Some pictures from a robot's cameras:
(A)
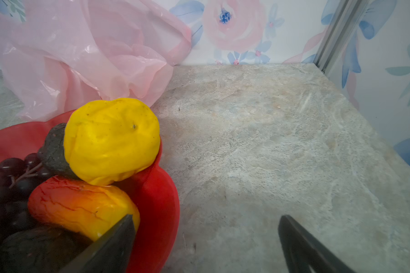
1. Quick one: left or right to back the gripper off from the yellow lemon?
right
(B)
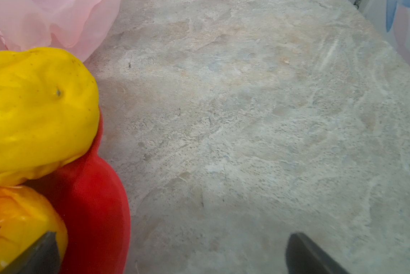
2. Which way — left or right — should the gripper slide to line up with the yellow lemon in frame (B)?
left
